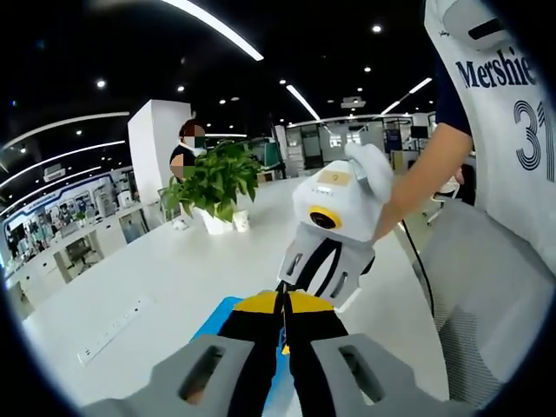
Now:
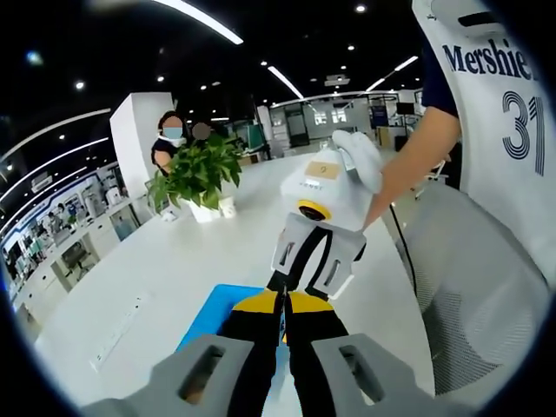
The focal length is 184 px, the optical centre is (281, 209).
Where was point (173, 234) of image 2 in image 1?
[182, 242]
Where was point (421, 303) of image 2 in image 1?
[438, 323]
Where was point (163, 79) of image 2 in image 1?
[183, 89]
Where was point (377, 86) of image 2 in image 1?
[392, 109]
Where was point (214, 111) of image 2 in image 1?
[231, 127]
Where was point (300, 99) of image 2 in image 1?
[316, 120]
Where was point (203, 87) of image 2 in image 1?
[222, 101]
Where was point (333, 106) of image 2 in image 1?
[348, 129]
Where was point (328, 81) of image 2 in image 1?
[345, 103]
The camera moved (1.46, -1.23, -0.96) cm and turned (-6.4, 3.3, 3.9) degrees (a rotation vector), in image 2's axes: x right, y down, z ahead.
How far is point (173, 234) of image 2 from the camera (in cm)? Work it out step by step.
Match in image 1: (182, 242)
Lens distortion: too large to triangulate
Depth: about 65.8 cm
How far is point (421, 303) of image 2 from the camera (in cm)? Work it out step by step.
Match in image 1: (438, 323)
Lens distortion: too large to triangulate
Depth: about 21.1 cm
